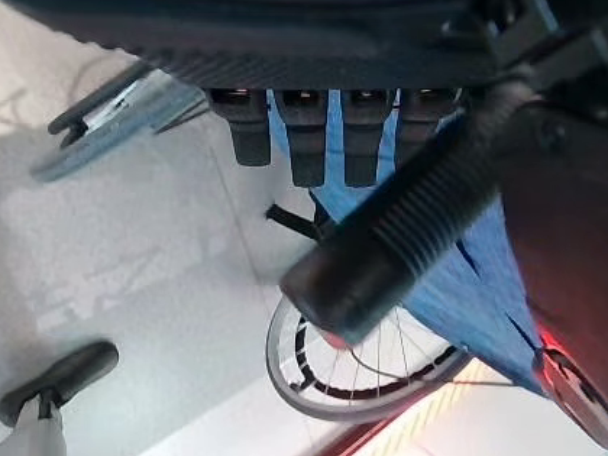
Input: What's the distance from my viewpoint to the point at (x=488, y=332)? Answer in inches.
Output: 17.1 inches
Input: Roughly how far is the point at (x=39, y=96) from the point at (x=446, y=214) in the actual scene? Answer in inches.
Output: 29.4 inches
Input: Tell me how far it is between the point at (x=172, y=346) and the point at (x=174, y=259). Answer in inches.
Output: 6.8 inches
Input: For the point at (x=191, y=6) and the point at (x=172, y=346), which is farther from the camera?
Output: The point at (x=172, y=346)
